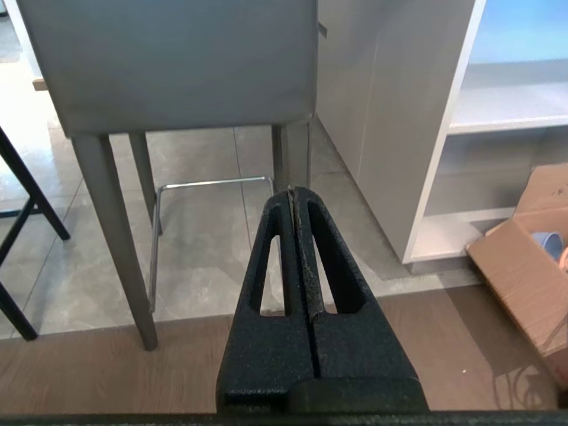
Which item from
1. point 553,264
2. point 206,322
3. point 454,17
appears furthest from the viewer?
point 206,322

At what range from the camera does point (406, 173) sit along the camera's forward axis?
897 mm

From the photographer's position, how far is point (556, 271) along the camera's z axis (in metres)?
0.790

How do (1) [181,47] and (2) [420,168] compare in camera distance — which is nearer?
(1) [181,47]

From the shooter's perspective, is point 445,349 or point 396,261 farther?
point 396,261

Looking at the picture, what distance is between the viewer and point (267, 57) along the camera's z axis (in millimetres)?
536

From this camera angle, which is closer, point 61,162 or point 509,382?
point 509,382

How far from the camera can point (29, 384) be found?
80.3cm

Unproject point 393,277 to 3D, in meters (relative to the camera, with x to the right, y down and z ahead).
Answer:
(0.298, 0.176, 1.061)

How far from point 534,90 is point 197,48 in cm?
79.1

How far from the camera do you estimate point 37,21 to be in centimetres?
46.8

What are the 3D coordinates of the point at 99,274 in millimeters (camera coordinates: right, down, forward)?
(-529, 177, 1061)

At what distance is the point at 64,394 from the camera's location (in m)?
0.789

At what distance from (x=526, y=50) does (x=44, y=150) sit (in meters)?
1.811

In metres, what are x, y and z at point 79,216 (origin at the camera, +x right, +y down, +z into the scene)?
(-0.705, 0.011, 1.271)

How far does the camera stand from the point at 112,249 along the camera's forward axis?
2.301 feet

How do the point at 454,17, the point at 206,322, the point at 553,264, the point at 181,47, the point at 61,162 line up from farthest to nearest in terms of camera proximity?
the point at 61,162, the point at 206,322, the point at 553,264, the point at 454,17, the point at 181,47

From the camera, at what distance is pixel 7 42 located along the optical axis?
2.975 m

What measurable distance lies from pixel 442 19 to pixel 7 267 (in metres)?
1.269

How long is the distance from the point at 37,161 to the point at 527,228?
5.785ft

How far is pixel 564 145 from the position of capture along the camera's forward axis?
3.797ft

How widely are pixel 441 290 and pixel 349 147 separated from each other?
1.781 ft

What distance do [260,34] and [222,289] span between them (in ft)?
2.276
